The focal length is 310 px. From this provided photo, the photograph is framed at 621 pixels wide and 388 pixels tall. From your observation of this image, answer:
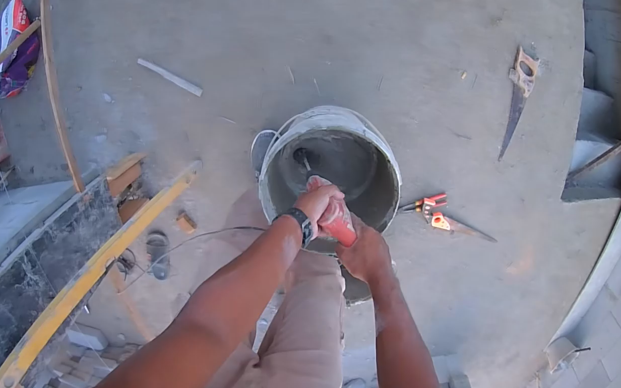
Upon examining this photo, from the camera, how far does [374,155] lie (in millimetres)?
860

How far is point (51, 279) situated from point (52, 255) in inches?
2.19

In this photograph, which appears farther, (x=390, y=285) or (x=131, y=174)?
(x=131, y=174)

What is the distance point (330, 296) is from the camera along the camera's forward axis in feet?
2.268

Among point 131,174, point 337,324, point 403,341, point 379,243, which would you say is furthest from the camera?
point 131,174

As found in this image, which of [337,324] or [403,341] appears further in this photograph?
[337,324]

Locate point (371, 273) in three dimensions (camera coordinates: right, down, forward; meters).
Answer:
(0.102, 0.132, 0.500)

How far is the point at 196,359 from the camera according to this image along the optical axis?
0.815ft

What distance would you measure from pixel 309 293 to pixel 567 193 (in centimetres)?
121.7

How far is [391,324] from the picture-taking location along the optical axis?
0.441 m

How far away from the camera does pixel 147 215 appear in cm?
77.7

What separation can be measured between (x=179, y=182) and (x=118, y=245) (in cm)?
29.2

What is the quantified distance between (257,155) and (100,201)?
0.506 metres

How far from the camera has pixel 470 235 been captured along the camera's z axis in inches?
45.17

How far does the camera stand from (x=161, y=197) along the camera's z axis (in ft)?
2.719

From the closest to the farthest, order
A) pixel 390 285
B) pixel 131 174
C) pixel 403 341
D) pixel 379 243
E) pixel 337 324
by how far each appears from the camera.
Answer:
1. pixel 403 341
2. pixel 390 285
3. pixel 379 243
4. pixel 337 324
5. pixel 131 174

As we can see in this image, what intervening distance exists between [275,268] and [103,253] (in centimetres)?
45.1

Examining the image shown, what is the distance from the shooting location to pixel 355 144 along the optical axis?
0.855 metres

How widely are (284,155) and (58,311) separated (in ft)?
2.299

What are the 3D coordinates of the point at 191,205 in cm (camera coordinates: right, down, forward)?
(-45.0, 4.4, 111.6)

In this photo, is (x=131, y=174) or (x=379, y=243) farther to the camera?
(x=131, y=174)

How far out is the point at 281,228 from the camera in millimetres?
480

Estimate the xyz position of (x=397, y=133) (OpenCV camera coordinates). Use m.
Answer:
(0.281, -0.195, 0.964)
